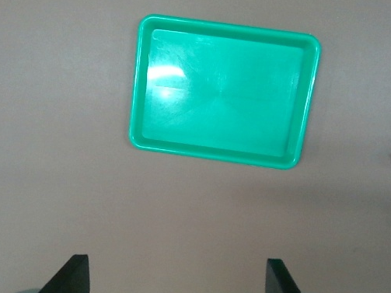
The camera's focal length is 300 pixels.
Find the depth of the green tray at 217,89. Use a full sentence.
In this image, the depth of the green tray at 217,89 is roughly 58.9 centimeters.
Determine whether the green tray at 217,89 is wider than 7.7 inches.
yes
